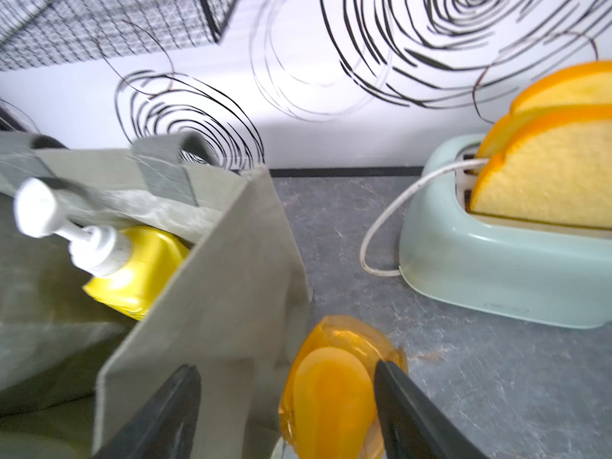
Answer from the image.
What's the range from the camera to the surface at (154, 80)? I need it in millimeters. roughly 425 millimeters
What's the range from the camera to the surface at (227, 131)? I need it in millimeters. roughly 494 millimeters
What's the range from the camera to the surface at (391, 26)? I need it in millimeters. roughly 327 millimeters
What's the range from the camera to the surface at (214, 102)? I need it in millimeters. roughly 446 millimeters
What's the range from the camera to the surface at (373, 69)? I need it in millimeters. roughly 371 millimeters
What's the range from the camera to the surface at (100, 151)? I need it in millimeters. roughly 147 millimeters
